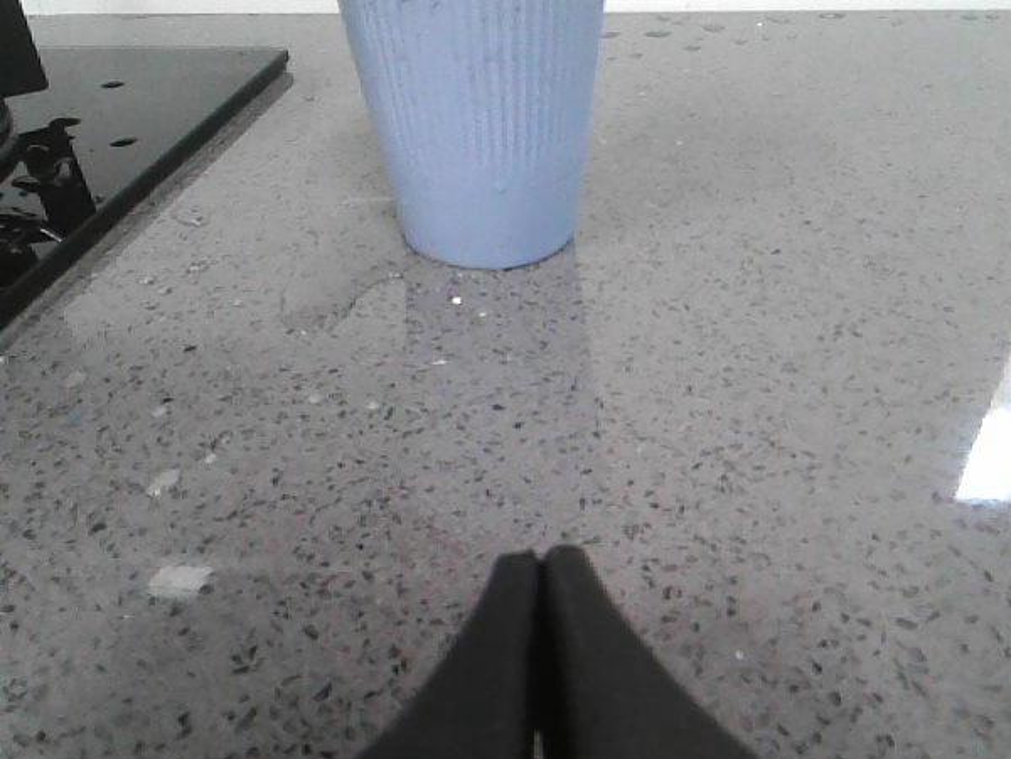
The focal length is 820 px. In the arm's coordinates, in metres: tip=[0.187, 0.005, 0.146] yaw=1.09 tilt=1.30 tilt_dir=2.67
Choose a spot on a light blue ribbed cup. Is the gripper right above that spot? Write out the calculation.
Light blue ribbed cup: at (479, 118)
Spot straight below the gripper: (562, 737)
Error right in the image ≈ -0.013 m
Error up in the image ≈ 0.144 m
Image right, in the arm's axes = (cos(yaw), sin(yaw)) = (cos(1.09), sin(1.09)) = (0.462, 0.887)
Image up, in the arm's axes = (-sin(yaw), cos(yaw)) = (-0.887, 0.462)
Move = error right × image right + error up × image up = -0.013 × (0.462, 0.887) + 0.144 × (-0.887, 0.462) = (-0.134, 0.055) m
Target = tip + move = (0.187, 0.005) + (-0.134, 0.055) = (0.053, 0.060) m
Distance to move = √((-0.134)² + 0.055²) = 0.145 m
Lined up (within 0.02 m)? 0.145 ≥ 0.02, so no
